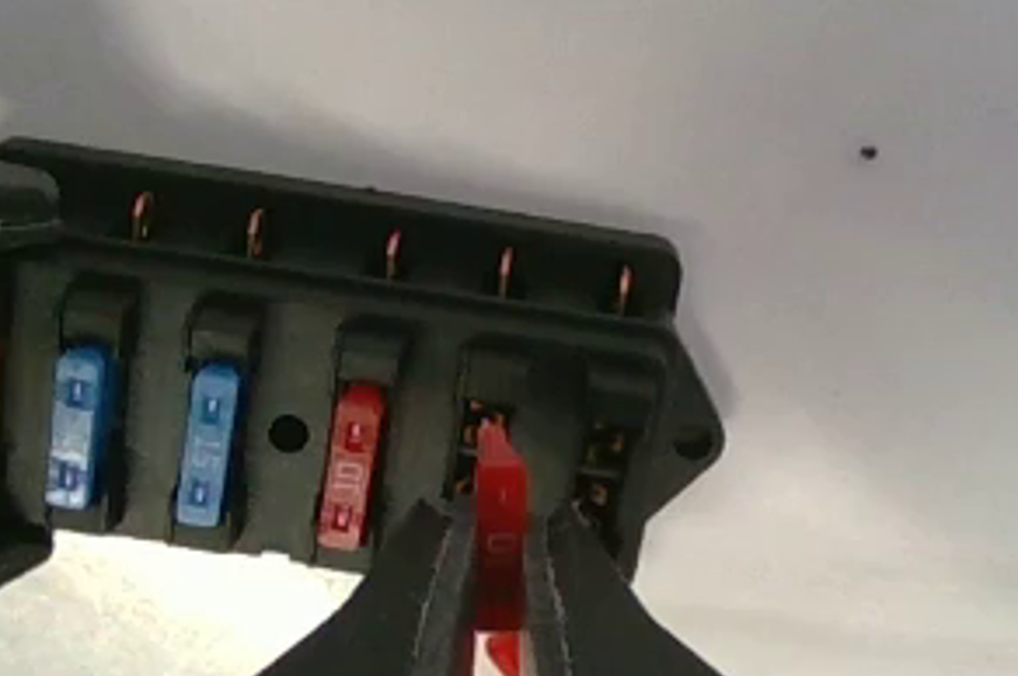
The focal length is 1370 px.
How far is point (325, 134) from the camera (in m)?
0.184
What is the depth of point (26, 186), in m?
0.164
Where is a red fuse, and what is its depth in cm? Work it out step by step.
Pixel: (360, 412)
Endpoints: (340, 547), (364, 385)
Apparent size = sqrt((364 - 340)^2 + (547 - 385)^2) = 164 px
Actual size: about 2.1 cm
Depth = focal length * actual size / apparent size = 1370 * 2.1 / 164 = 17.5 cm
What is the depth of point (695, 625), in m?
0.207
